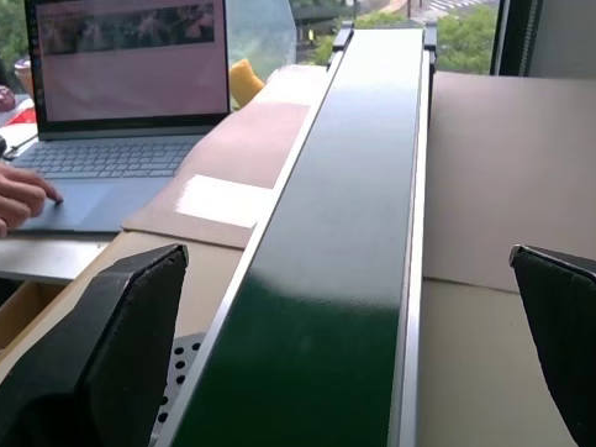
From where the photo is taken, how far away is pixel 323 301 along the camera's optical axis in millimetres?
207

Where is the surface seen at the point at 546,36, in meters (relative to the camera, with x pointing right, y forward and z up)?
(0.371, 0.725, 0.281)

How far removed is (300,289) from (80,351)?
0.154 m

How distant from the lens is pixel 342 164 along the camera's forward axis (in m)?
0.299

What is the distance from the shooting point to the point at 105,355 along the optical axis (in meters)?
0.065

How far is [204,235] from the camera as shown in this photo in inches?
14.42

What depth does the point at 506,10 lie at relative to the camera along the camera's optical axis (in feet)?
2.502

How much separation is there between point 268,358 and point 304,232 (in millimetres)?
79

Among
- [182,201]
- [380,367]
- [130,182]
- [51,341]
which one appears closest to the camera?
[51,341]

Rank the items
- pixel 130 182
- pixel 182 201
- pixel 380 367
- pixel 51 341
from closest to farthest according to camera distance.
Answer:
pixel 51 341, pixel 380 367, pixel 182 201, pixel 130 182

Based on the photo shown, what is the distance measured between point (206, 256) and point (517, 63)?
676 millimetres

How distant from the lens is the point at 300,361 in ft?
0.601

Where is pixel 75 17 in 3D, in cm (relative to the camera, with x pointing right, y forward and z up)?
(-31.7, 70.9, 29.4)

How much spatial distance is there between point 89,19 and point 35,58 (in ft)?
0.356

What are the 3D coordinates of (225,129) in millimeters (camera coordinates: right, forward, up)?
(-76, 520, 99)

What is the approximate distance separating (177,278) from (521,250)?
0.072m

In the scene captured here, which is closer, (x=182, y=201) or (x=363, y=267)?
(x=363, y=267)

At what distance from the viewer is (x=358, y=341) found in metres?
0.187

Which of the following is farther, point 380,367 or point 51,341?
point 380,367

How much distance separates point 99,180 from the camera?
1.933 feet

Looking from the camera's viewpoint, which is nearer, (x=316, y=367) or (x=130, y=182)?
(x=316, y=367)

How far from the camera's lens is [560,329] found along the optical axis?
0.084 m

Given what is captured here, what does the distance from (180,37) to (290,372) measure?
0.605 m
